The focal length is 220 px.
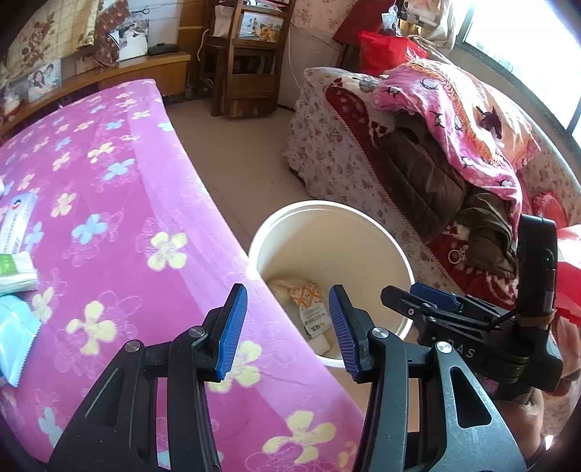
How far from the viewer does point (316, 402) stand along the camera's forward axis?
125 mm

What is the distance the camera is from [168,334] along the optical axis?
12.9 cm

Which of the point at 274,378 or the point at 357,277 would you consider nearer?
the point at 274,378

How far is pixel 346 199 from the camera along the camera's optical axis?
72.2 centimetres

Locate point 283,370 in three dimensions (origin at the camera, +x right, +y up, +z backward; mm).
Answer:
(-3, -92, -136)

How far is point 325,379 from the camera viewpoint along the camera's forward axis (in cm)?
13.8

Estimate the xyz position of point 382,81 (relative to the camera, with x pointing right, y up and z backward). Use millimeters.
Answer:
(248, 409, -443)

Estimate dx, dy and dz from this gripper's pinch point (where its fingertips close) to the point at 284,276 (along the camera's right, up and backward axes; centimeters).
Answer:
(-0.7, -5.5, -37.6)

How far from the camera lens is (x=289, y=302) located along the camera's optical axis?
48.4cm

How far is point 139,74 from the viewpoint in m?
0.756

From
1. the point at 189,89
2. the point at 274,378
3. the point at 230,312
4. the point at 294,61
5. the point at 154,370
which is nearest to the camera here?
the point at 154,370

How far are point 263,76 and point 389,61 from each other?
2.512 feet

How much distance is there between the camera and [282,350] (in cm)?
14.5

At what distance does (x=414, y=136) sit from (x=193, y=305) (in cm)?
53.9

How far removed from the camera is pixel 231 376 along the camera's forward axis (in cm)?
12.5

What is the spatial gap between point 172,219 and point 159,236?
0.022m

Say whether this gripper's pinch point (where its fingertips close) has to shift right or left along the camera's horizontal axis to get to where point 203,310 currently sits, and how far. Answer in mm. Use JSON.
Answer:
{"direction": "left", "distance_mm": 60}

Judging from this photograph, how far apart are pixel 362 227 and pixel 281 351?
0.293 meters

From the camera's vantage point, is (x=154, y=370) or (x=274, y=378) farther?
(x=274, y=378)

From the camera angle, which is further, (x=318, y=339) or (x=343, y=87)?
(x=343, y=87)

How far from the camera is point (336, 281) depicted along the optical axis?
0.500 m

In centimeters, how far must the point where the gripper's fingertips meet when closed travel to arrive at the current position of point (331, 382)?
7.9

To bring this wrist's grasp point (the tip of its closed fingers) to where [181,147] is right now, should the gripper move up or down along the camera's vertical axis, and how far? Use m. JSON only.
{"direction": "up", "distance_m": 0.154}

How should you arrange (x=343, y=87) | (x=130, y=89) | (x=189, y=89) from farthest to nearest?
1. (x=189, y=89)
2. (x=343, y=87)
3. (x=130, y=89)

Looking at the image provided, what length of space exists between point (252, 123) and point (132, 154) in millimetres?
1139

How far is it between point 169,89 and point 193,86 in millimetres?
328

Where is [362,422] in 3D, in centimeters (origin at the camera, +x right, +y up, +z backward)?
(5.6, -14.0, -11.9)
